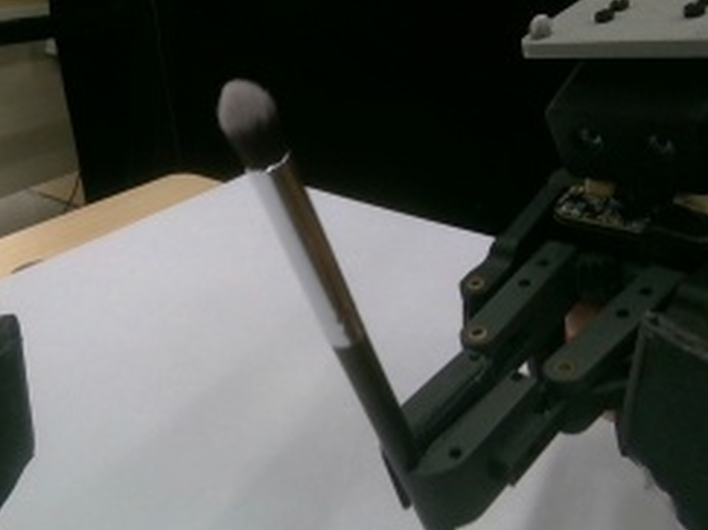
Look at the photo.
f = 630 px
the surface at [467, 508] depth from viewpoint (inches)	6.0
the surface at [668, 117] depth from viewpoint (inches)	6.6
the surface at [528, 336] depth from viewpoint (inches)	7.6
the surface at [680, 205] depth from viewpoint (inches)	7.5
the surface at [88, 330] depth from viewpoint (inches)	14.9
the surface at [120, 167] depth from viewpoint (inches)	57.5
